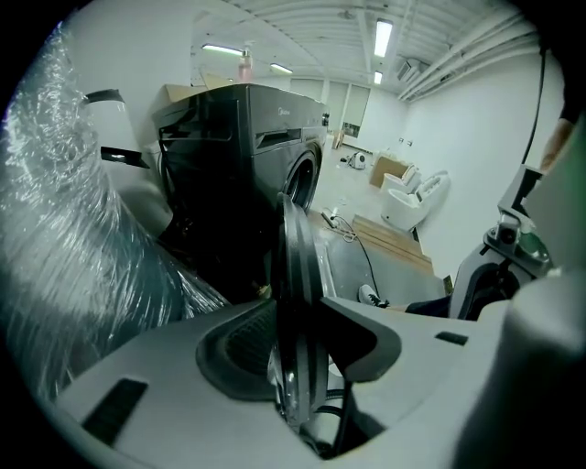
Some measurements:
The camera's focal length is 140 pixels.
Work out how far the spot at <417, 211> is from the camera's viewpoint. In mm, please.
1482 millimetres

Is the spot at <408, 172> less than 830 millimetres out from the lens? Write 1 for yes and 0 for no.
0

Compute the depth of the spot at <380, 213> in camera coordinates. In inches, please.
77.0 inches

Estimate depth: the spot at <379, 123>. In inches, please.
150.5 inches

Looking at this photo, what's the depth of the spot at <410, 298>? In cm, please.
78.1 centimetres

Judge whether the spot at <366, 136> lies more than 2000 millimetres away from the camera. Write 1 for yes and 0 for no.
1

